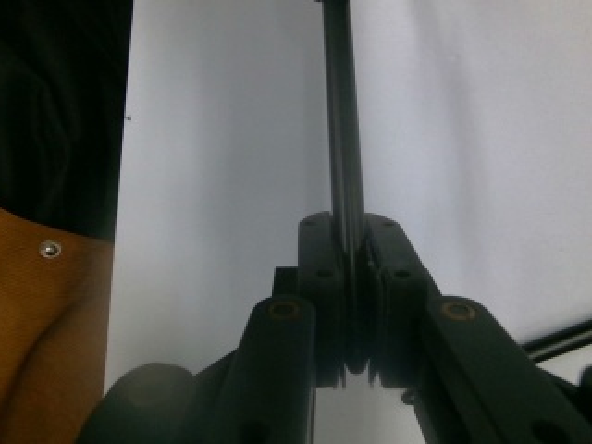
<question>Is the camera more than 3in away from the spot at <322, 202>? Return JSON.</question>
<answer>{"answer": true}</answer>
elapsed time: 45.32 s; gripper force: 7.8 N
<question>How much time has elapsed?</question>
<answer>The elapsed time is 45.32 s.</answer>
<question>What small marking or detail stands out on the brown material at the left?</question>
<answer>A round, shiny metal stud</answer>
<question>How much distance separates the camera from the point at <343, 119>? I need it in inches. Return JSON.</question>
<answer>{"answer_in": 4.1}</answer>
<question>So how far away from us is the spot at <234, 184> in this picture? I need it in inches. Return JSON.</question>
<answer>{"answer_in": 6.6}</answer>
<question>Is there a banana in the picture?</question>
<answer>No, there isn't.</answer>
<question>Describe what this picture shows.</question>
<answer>A dark gripper holds a thin dark rod over a pale, flat surface, with brown material and black fabric along the left side.</answer>
